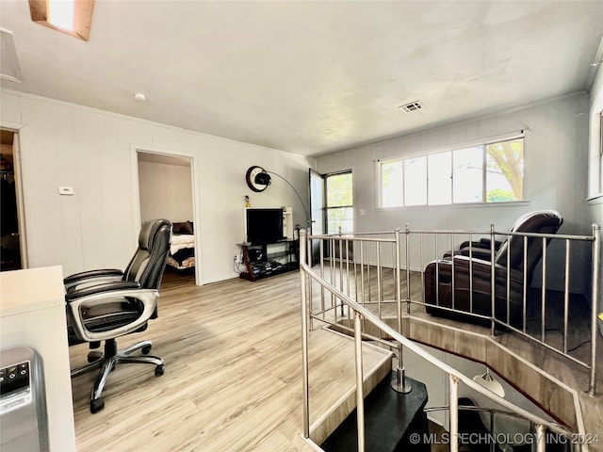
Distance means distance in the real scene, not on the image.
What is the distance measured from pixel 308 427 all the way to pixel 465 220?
12.7 feet

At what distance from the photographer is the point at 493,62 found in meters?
2.29

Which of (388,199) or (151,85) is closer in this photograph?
(151,85)

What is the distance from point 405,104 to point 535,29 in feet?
4.46

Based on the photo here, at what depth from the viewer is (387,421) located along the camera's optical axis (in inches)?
59.1

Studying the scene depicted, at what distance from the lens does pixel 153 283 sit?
1768 millimetres

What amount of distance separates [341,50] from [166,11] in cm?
135

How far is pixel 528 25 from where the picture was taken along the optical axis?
1831 mm

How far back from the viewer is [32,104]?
2.72 m

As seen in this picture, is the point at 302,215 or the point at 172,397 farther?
the point at 302,215

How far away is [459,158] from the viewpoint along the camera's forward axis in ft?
12.9

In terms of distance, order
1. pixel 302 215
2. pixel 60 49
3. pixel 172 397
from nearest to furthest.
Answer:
pixel 172 397 → pixel 60 49 → pixel 302 215

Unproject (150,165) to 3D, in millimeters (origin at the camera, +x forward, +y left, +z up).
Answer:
(6121, 3874, 1557)

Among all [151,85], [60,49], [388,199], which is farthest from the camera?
[388,199]

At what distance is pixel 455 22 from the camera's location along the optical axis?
179cm

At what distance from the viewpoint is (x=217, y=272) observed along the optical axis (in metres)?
4.38

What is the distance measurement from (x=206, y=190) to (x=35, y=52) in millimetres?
2437

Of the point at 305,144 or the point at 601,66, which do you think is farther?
the point at 305,144

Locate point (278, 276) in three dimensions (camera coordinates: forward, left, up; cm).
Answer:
(473, 46, -100)

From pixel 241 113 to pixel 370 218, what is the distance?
3240 mm

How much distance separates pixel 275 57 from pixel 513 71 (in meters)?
2.43

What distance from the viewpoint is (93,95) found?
277cm

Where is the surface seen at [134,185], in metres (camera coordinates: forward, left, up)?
(3.45, 2.42, 0.58)
